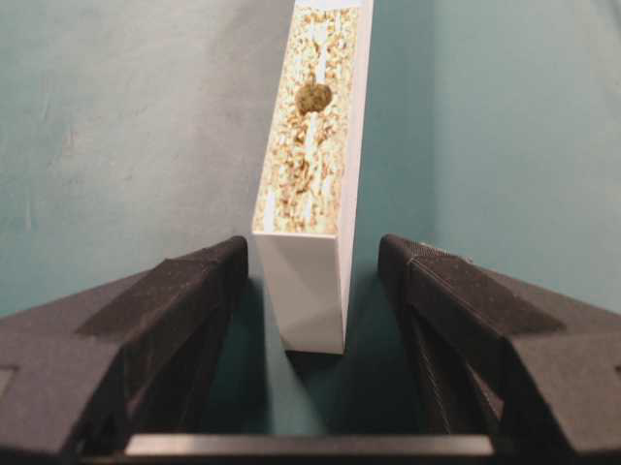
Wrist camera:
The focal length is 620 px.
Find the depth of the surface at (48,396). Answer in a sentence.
Its depth is about 6.8 cm.
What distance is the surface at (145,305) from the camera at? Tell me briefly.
Around 9.4 cm.
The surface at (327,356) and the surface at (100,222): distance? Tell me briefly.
Roughly 6.9 cm in a straight line.
